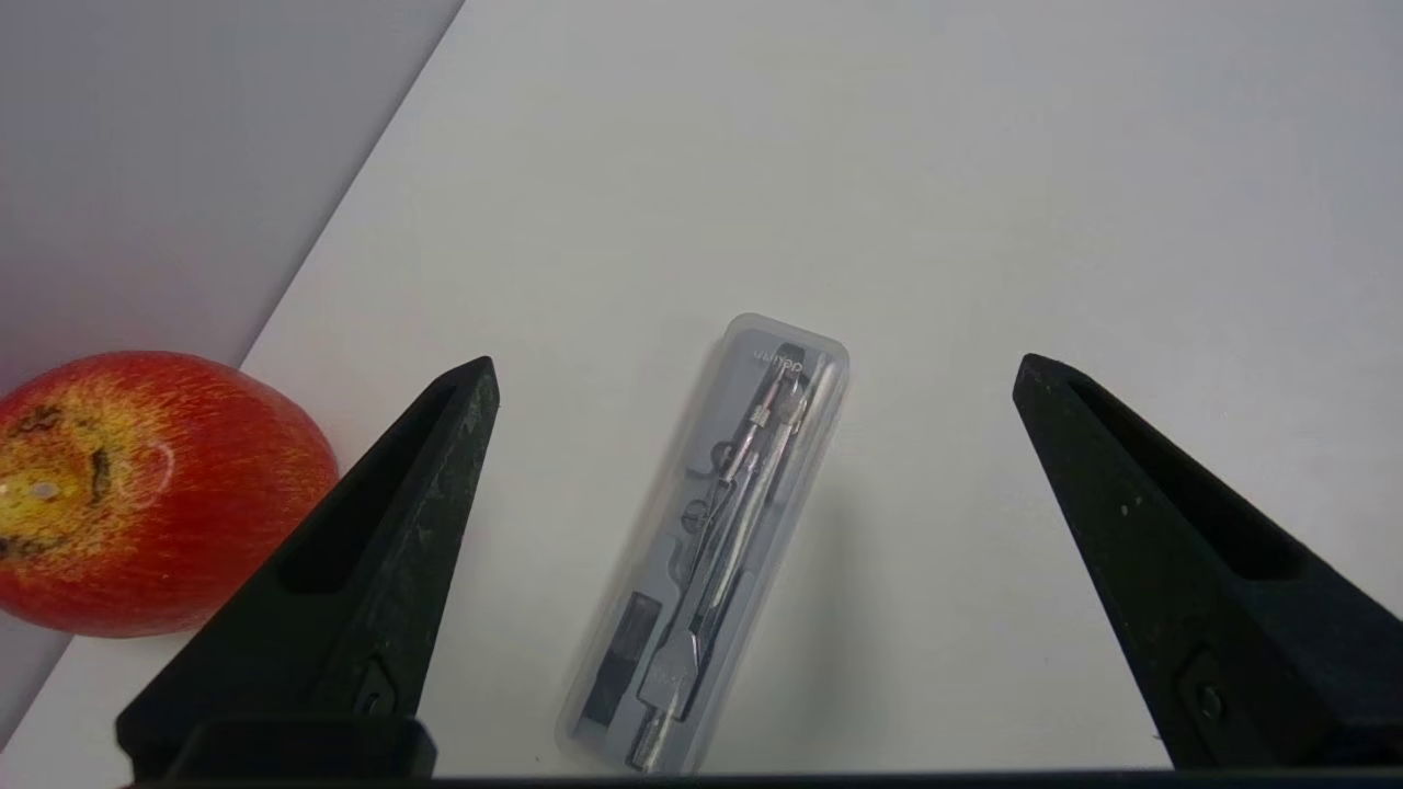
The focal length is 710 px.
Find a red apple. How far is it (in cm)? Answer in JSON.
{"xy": [168, 464], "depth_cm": 16.7}
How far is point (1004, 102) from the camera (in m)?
0.22
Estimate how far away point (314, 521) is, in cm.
8.4
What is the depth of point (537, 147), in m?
0.25
